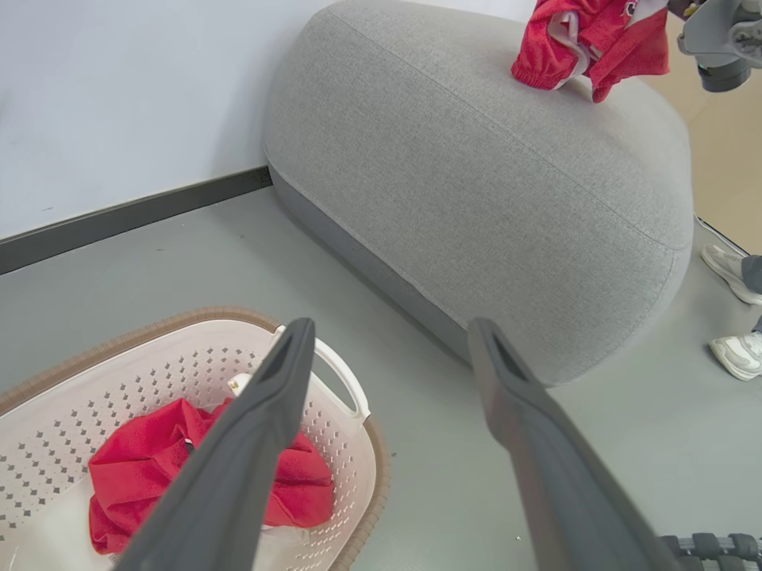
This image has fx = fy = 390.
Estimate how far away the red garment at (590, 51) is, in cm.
37.7
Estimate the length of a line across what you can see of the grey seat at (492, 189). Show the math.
Actual size ≈ 53.5 cm
Edge pixels: (274, 83), (680, 281)
Apparent size = √((680 − 274)² + (281 − 83)²) = 452 px
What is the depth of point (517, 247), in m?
0.413
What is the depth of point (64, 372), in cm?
26.0
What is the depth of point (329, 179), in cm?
51.6
